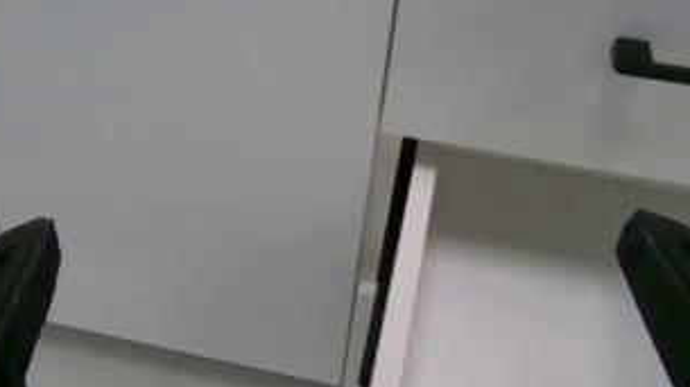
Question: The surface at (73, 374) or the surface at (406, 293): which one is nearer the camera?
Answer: the surface at (406, 293)

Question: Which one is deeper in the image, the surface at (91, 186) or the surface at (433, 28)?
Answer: the surface at (91, 186)

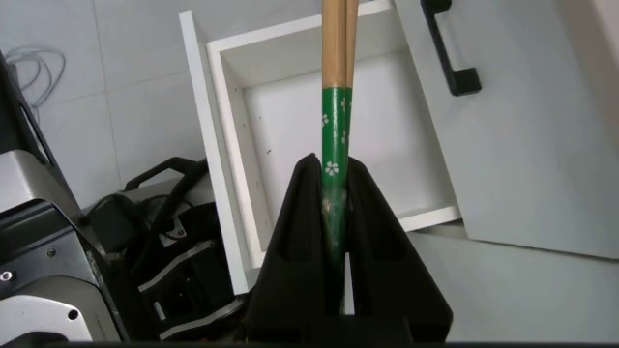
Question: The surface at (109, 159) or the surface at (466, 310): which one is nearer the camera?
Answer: the surface at (466, 310)

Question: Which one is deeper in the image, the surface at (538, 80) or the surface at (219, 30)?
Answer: the surface at (219, 30)

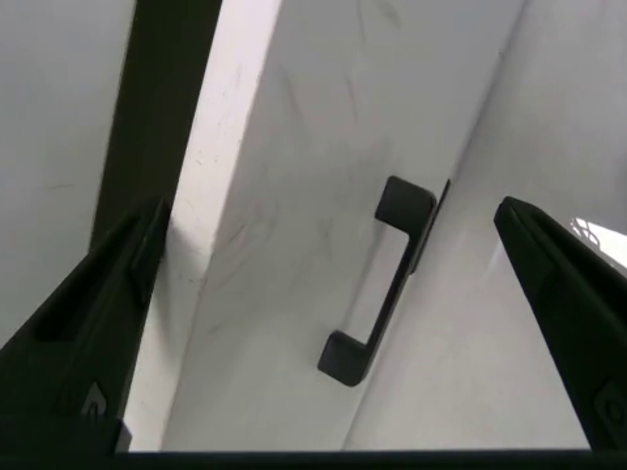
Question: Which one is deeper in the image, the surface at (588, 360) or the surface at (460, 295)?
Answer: the surface at (460, 295)

